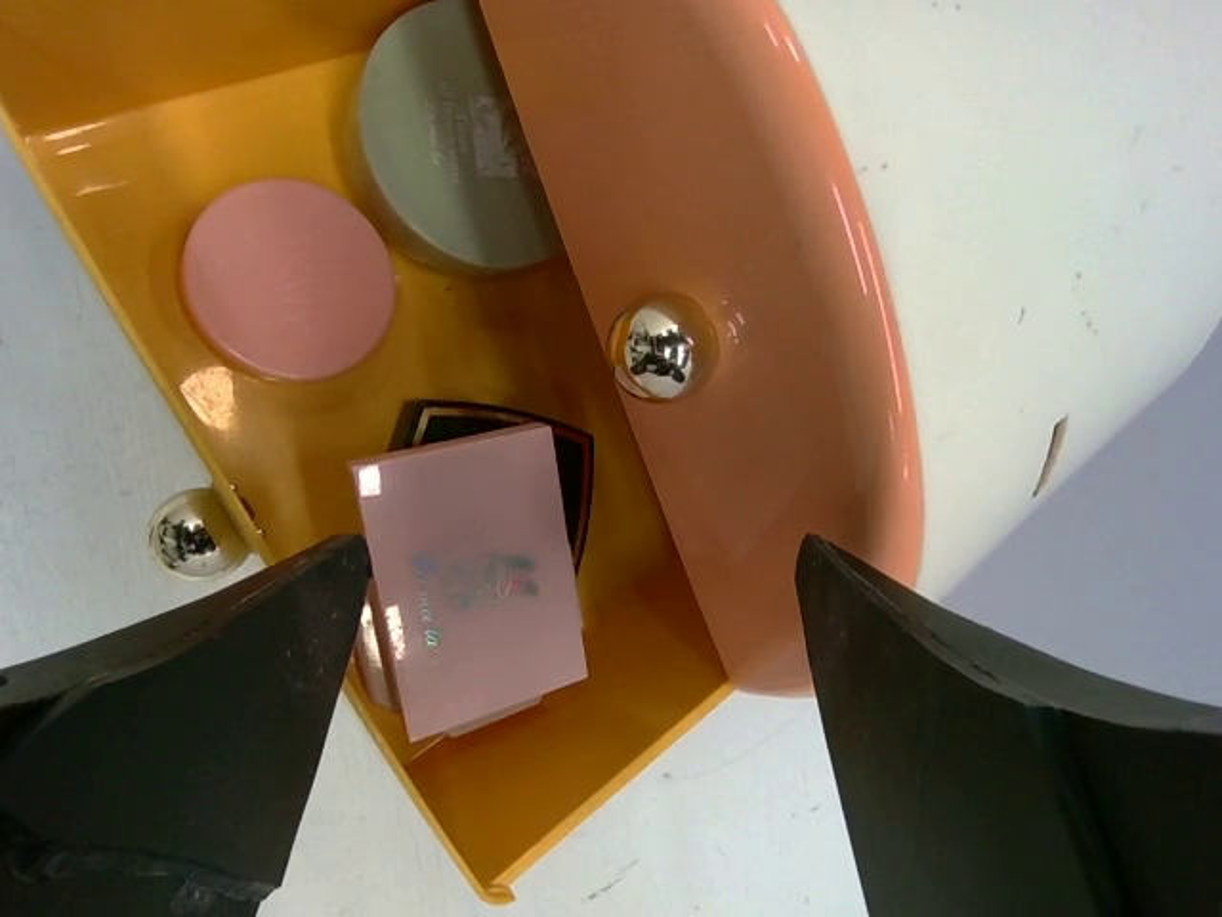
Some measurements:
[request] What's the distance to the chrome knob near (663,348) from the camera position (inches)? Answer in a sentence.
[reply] The camera is separated from the chrome knob near (663,348) by 5.9 inches.
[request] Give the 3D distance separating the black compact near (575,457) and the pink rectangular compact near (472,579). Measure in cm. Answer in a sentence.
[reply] The segment joining the black compact near (575,457) and the pink rectangular compact near (472,579) has a length of 6.5 centimetres.
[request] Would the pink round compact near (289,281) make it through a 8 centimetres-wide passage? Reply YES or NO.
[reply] YES.
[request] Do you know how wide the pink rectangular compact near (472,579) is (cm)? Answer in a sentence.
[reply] The width of the pink rectangular compact near (472,579) is 5.5 centimetres.
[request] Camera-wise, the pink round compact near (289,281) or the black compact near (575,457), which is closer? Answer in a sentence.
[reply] Of the pink round compact near (289,281) and the black compact near (575,457), nearest the camera position is the pink round compact.
